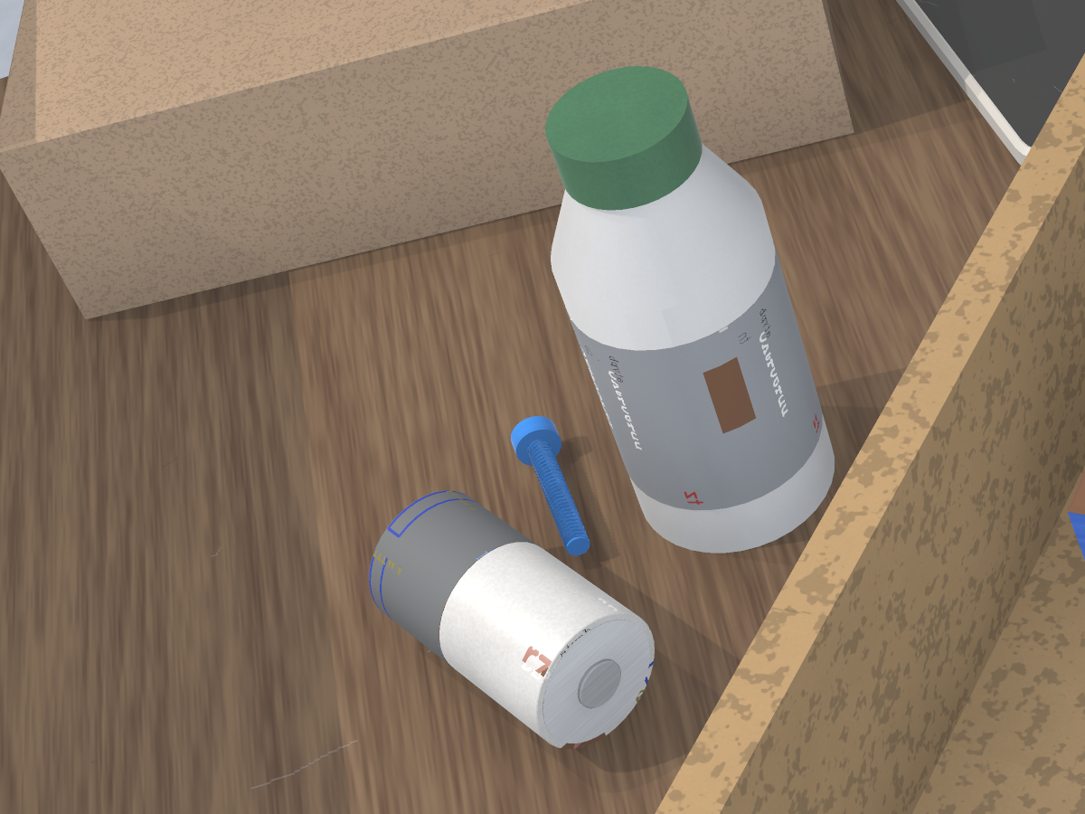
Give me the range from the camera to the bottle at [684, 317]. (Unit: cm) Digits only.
50.1

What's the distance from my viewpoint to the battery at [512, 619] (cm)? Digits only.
51.3

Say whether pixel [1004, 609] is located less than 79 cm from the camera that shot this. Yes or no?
yes

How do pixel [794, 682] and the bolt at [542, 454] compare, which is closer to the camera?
pixel [794, 682]

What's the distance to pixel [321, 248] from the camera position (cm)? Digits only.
66.4

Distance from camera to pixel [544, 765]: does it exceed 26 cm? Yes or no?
yes

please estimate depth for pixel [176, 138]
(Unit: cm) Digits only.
63.6

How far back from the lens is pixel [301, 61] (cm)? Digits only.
62.6

